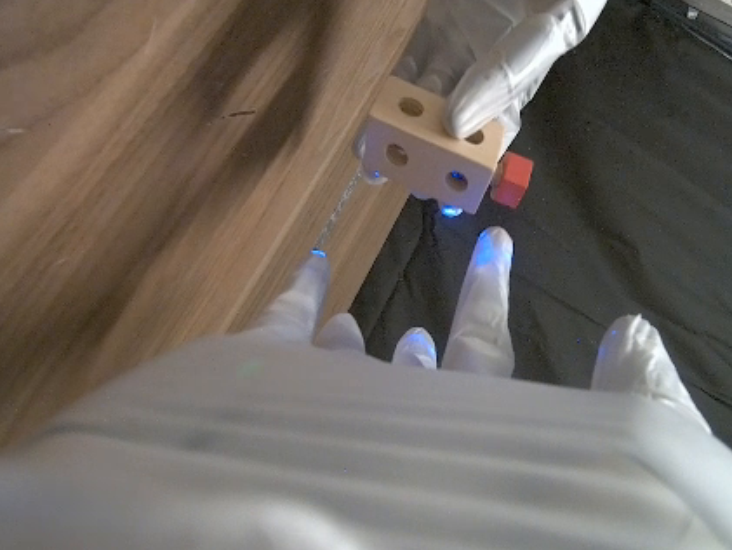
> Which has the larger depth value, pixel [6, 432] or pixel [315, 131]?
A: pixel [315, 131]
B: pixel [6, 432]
A: pixel [315, 131]
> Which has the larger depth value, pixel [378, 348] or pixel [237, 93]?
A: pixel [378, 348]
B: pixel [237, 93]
A: pixel [378, 348]
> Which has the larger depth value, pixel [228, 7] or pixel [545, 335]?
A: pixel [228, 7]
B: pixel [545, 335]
B: pixel [545, 335]
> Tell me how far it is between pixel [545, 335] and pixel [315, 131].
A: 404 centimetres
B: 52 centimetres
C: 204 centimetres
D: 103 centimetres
B: 52 centimetres
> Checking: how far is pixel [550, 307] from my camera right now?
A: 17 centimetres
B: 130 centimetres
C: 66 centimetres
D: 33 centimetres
C: 66 centimetres
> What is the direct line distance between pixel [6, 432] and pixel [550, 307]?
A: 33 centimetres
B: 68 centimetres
B: 68 centimetres
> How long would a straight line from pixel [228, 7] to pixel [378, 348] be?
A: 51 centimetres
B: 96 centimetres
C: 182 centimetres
A: 51 centimetres
